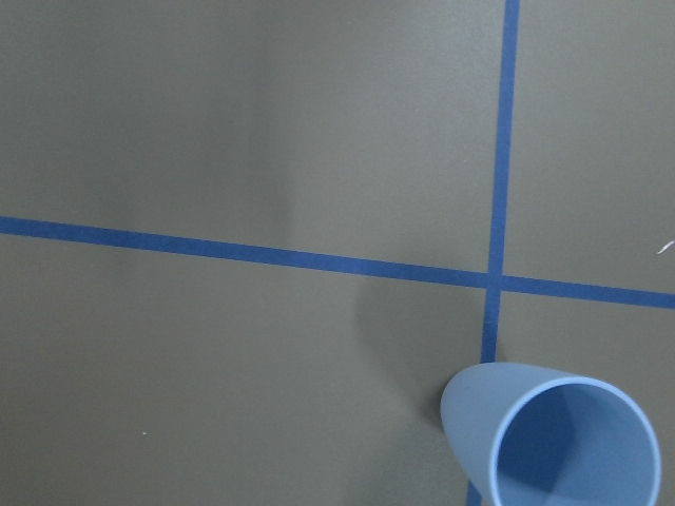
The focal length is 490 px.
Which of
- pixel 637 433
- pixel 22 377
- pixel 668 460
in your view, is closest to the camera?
pixel 637 433

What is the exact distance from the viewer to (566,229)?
0.326m

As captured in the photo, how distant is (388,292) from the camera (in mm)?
312

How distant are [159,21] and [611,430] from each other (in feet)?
1.119

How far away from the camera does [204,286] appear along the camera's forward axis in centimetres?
30.0

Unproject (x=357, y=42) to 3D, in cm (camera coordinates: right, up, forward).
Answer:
(1.2, 13.7, 31.5)

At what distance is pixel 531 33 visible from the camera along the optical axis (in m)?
0.328

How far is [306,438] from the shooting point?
30.3 centimetres

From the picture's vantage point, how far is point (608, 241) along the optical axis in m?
0.329

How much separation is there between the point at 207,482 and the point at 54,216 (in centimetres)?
18.4

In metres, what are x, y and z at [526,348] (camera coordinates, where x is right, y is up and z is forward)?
(0.123, -0.060, 0.320)

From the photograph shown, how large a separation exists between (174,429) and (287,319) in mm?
94

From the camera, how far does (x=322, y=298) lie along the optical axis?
30.7 centimetres

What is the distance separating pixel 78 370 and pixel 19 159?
13.1 cm

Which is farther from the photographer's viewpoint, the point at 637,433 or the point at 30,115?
the point at 30,115

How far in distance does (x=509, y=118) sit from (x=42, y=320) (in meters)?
0.318

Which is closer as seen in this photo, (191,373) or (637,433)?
(637,433)

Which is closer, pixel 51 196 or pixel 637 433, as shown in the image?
pixel 637 433

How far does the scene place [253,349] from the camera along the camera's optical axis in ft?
0.991

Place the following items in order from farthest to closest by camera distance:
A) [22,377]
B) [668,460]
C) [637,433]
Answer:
[668,460] → [22,377] → [637,433]

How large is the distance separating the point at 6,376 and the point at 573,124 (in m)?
0.389

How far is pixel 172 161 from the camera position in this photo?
30.1 cm

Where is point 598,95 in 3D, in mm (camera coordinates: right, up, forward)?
(177, 109, 332)
